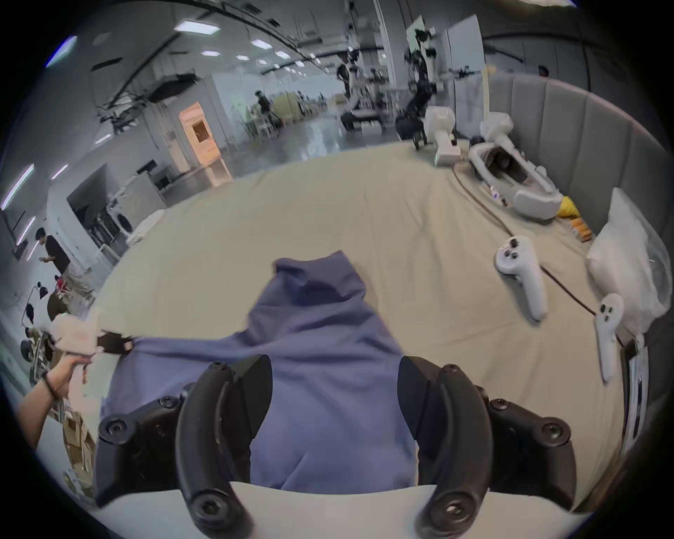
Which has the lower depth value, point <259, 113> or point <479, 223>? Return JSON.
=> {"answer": "point <479, 223>"}
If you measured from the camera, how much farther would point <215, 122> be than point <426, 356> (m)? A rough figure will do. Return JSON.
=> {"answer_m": 4.3}
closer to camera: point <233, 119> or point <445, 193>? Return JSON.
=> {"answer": "point <445, 193>"}
